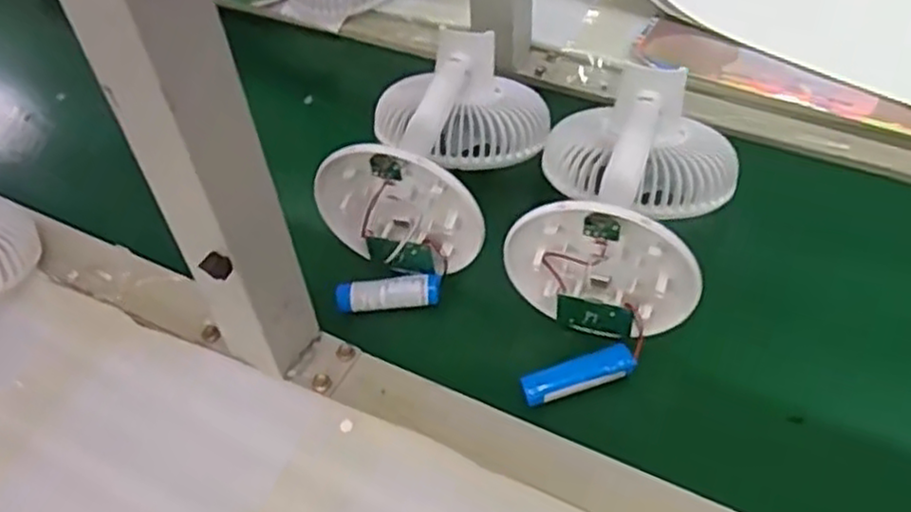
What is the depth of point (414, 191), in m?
0.454
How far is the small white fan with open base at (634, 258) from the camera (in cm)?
45.7
